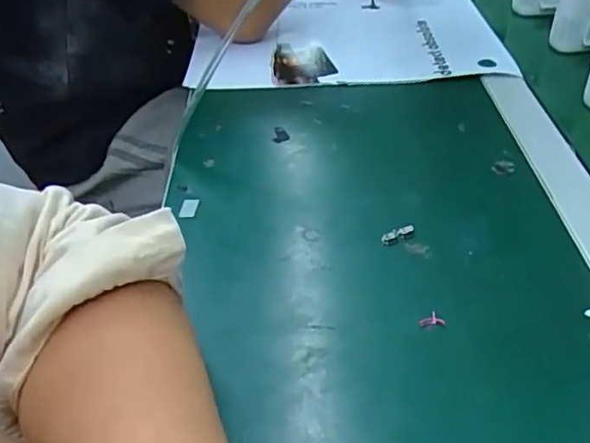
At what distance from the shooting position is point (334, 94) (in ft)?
1.942

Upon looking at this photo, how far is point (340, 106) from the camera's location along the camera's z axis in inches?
22.23

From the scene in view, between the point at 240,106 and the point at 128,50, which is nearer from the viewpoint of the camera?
the point at 240,106

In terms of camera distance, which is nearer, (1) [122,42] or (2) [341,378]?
(2) [341,378]

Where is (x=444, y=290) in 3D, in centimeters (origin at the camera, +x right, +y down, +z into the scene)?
(9.7, 4.5, 37.3)

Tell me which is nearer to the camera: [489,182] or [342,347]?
[342,347]

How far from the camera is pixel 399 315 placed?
0.359 metres

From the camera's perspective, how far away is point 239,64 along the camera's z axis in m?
0.636

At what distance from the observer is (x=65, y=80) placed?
0.797 metres

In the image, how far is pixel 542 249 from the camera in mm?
397

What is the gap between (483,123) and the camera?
51.6 cm

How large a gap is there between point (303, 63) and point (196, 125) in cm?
17.6

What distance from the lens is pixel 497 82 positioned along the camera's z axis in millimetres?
568

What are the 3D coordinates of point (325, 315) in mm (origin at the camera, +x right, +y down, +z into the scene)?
(19, 58, 360)

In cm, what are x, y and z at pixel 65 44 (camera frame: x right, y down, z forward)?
(-28.8, -22.4, 75.6)

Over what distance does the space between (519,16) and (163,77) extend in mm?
476

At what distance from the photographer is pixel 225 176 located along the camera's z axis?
48.6 cm

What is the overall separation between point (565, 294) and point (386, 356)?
12.5 centimetres

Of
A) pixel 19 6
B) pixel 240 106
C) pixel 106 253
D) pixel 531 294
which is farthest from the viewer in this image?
pixel 19 6

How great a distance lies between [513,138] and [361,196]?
0.488 feet

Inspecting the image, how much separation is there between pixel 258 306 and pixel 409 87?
31.9cm

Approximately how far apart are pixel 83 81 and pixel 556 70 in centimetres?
60.1

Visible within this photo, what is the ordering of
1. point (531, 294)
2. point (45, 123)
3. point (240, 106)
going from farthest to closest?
point (45, 123), point (240, 106), point (531, 294)
